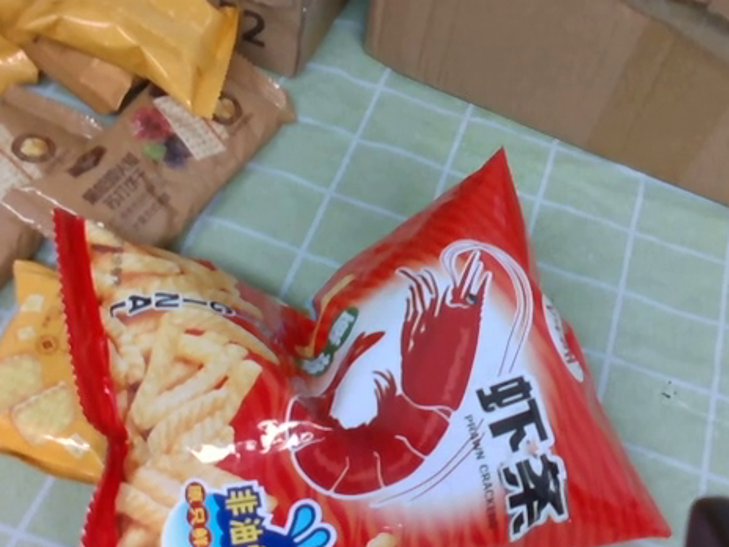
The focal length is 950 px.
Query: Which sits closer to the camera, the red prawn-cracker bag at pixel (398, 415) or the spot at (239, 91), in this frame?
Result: The red prawn-cracker bag at pixel (398, 415) is closer.
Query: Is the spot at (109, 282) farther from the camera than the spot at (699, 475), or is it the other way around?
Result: the spot at (699, 475)
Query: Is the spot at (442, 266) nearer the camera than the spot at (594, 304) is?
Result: yes
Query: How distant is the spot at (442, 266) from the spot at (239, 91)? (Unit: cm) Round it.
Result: I get 17 centimeters.
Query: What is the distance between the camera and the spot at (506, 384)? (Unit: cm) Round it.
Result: I'd estimate 33 centimeters.
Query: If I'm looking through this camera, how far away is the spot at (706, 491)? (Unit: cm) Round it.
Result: Around 40 centimeters.
